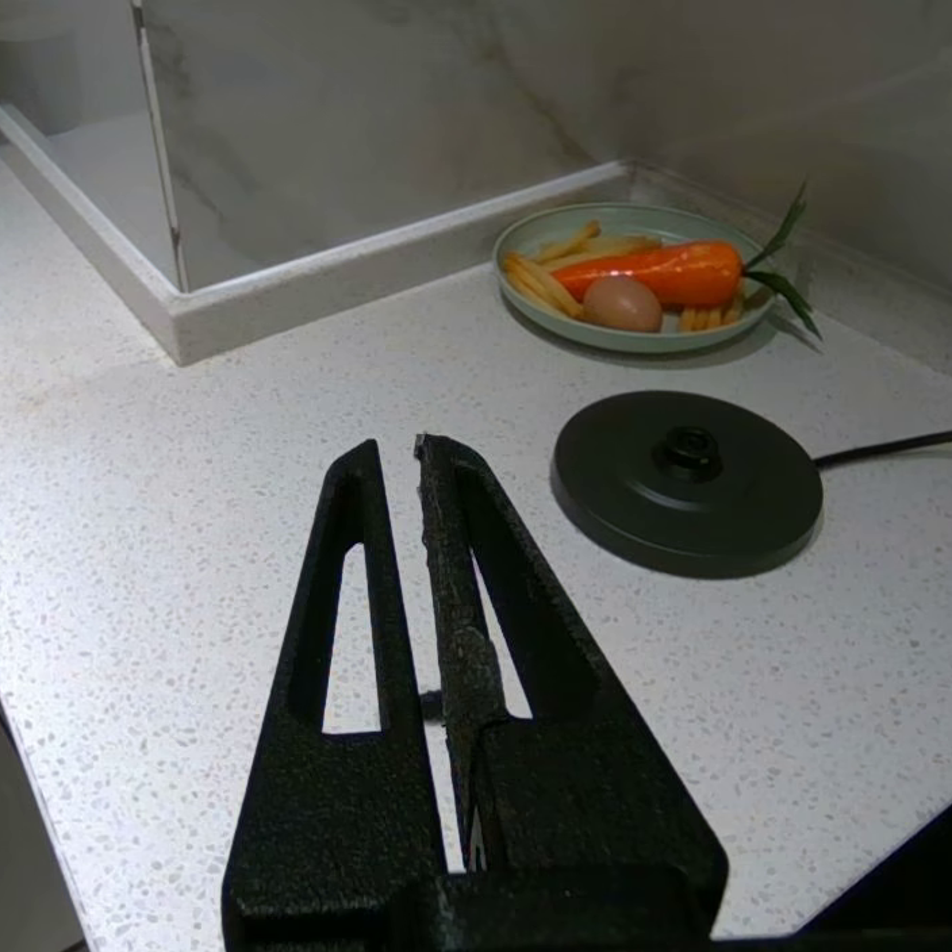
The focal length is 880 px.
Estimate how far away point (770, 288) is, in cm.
58.1
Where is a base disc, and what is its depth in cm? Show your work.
Position in the image: (683, 482)
Endpoints: (550, 461), (822, 509)
Size in pixels = √((822 - 550)² + (509 - 461)²) = 276 px
True size ≈ 13.6 cm
Depth = focal length × true size / size in pixels = 880 × 13.6 / 276 = 43.4 cm
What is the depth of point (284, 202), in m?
0.57
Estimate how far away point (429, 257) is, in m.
0.64
